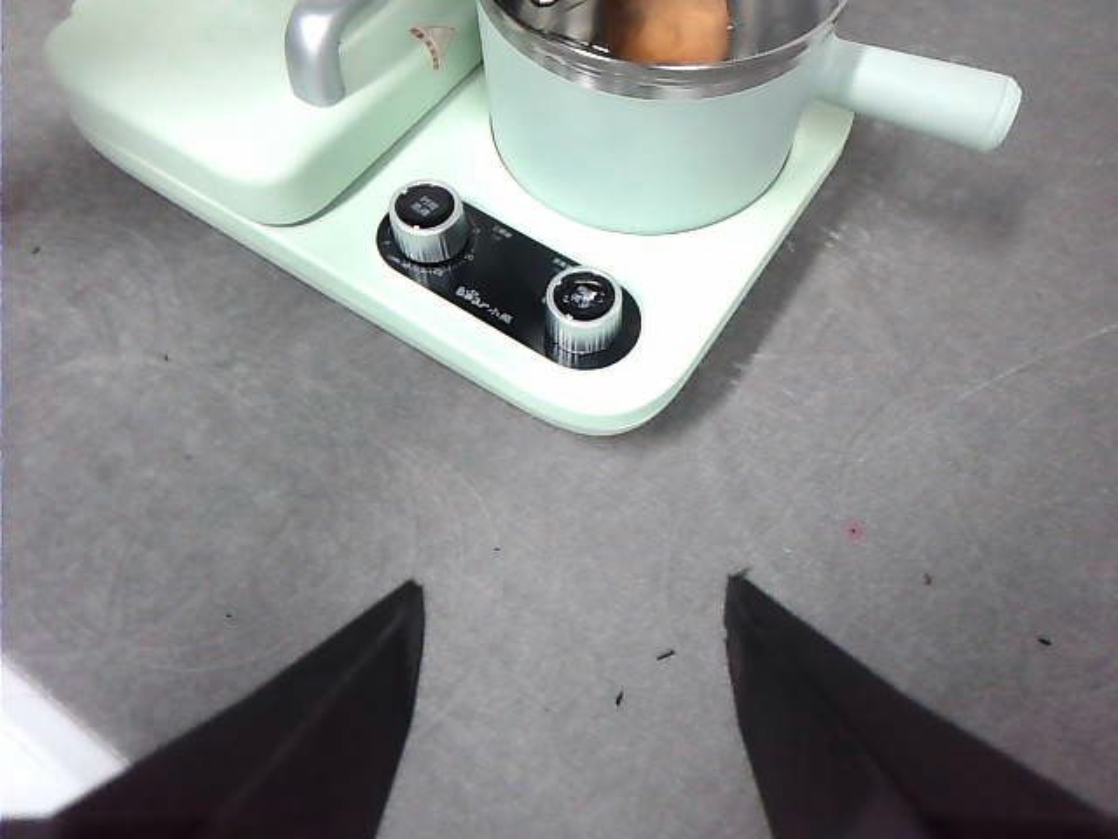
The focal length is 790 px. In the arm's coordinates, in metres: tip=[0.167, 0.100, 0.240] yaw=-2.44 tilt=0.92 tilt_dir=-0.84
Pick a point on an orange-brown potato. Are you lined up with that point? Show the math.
Orange-brown potato: at (671, 30)
Spot straight below the gripper: (590, 785)
Error right in the image: about 0.036 m
Error up in the image: about 0.270 m
Image right, in the arm's axes = (cos(yaw), sin(yaw)) = (cos(-2.44), sin(-2.44)) = (-0.764, -0.645)
Image up, in the arm's axes = (-sin(yaw), cos(yaw)) = (0.645, -0.764)
Move = error right * image right + error up * image up = 0.036 * (-0.764, -0.645) + 0.270 * (0.645, -0.764) = (0.147, -0.230) m
Target = tip + move = (0.167, 0.100) + (0.147, -0.230) = (0.314, -0.130) m
Distance to move = sqrt(0.147^2 + (-0.230)^2) = 0.273 m
Lined up (within 0.02 m)? 0.273 >= 0.02, so no
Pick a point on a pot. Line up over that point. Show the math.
Pot: at (647, 149)
Spot straight below the gripper: (590, 785)
Error right in the image: about 0.026 m
Error up in the image: about 0.226 m
Image right, in the arm's axes = (cos(yaw), sin(yaw)) = (cos(-2.44), sin(-2.44)) = (-0.764, -0.645)
Image up, in the arm's axes = (-sin(yaw), cos(yaw)) = (0.645, -0.764)
Move = error right * image right + error up * image up = 0.026 * (-0.764, -0.645) + 0.226 * (0.645, -0.764) = (0.126, -0.189) m
Target = tip + move = (0.167, 0.100) + (0.126, -0.189) = (0.293, -0.089) m
Distance to move = sqrt(0.126^2 + (-0.189)^2) = 0.227 m
Lined up already (within 0.02 m)? 0.227 >= 0.02, so no
